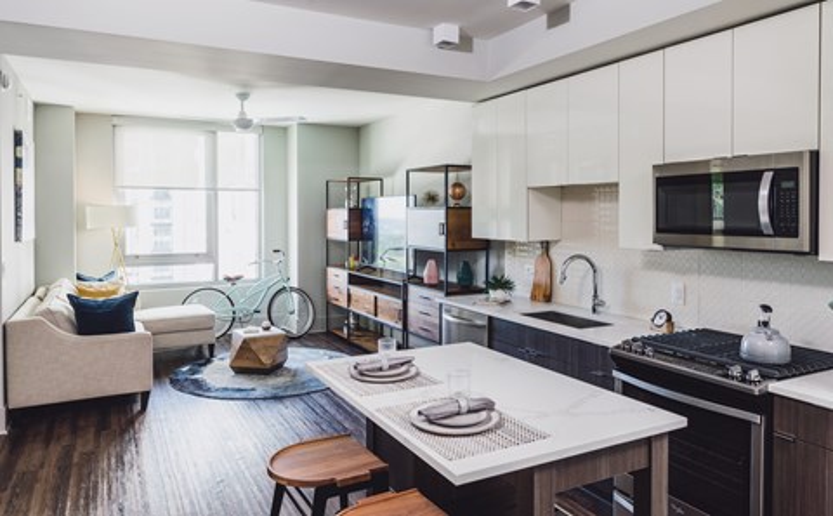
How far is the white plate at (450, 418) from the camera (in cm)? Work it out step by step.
Endpoints: (409, 415), (502, 415)
Actual size ≈ 26.8 cm
Size in pixels = 502 - 409 = 93 px
Focal length ≈ 610 px
Depth = focal length · actual size / size in pixels = 610 · 26.8 / 93 = 175.8 cm
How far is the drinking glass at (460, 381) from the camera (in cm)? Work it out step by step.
Endpoints: (458, 367), (458, 398)
Actual size ≈ 10.7 cm
Size in pixels = 398 - 367 = 31 px
Depth = focal length · actual size / size in pixels = 610 · 10.7 / 31 = 210.5 cm
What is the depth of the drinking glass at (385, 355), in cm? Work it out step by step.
Endpoints: (386, 336), (386, 370)
Actual size ≈ 13.3 cm
Size in pixels = 370 - 336 = 34 px
Depth = focal length · actual size / size in pixels = 610 · 13.3 / 34 = 238.6 cm
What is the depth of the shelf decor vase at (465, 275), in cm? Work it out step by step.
Endpoints: (465, 260), (465, 287)
Actual size ≈ 23.2 cm
Size in pixels = 287 - 260 = 27 px
Depth = focal length · actual size / size in pixels = 610 · 23.2 / 27 = 524.1 cm
